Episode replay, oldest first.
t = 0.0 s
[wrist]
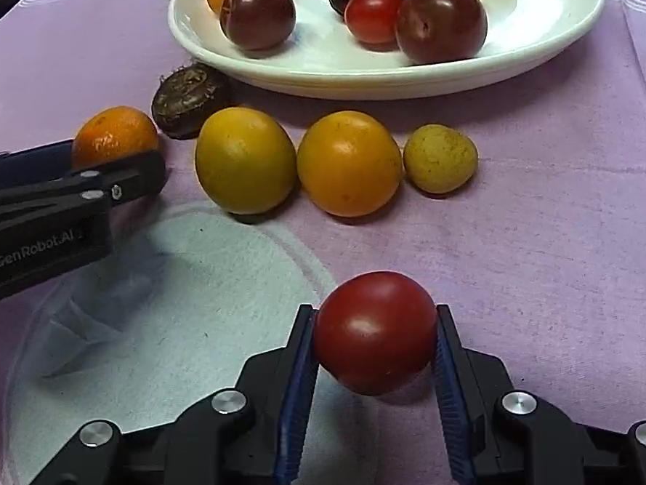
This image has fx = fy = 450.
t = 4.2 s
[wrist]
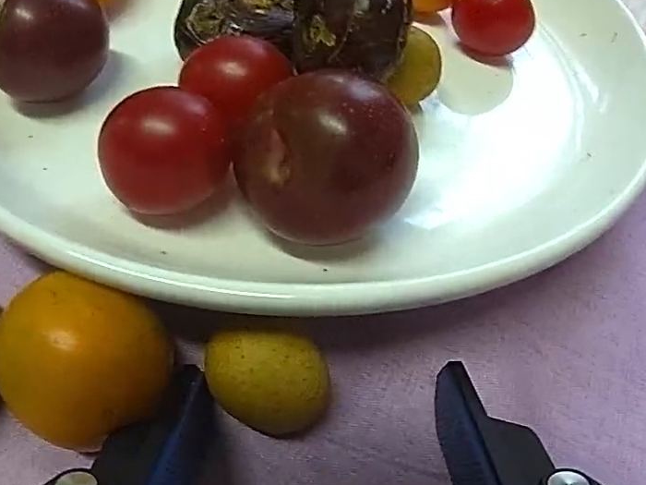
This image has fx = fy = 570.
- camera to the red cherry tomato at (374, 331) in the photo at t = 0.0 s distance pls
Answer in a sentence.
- Along the camera's viewing axis, the red cherry tomato at (374, 331) in the photo at t = 0.0 s is 10.2 cm out.
